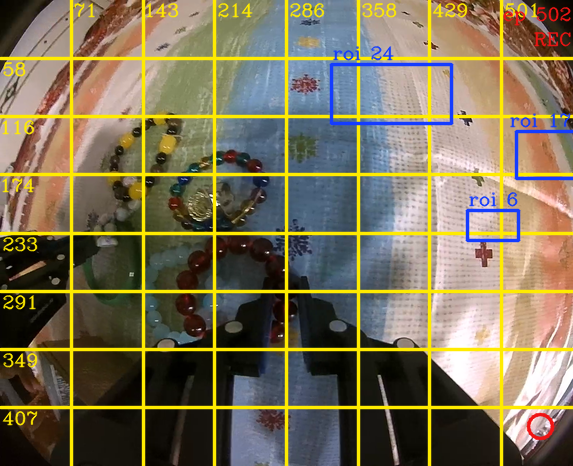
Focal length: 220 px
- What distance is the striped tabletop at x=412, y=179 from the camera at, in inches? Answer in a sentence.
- From the lens, the striped tabletop at x=412, y=179 is about 4.7 in away.
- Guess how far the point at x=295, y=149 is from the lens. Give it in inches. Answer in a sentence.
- The camera sees the point at x=295, y=149 at a depth of 5.2 in.
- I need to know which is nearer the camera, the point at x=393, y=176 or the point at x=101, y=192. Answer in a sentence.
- From the camera's viewpoint, the closer of the point at x=393, y=176 and the point at x=101, y=192 is the point at x=393, y=176.
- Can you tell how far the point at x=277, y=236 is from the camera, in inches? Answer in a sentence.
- The point at x=277, y=236 appears at a camera distance of 4.9 in.
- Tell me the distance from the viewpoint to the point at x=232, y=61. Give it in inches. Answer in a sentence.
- Looking through the camera, the point at x=232, y=61 is about 6.0 in away.
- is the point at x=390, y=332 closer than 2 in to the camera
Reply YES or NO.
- NO
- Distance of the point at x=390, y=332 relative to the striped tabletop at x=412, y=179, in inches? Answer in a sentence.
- The straight-line distance between the striped tabletop at x=412, y=179 and the point at x=390, y=332 is 3.7 in.
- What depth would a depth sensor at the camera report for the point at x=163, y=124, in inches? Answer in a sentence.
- The estimated depth of the point at x=163, y=124 from the camera is 5.9 in.
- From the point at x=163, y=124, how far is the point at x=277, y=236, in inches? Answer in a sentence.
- Going straight from the point at x=163, y=124 to the point at x=277, y=236 covers 5.5 in.
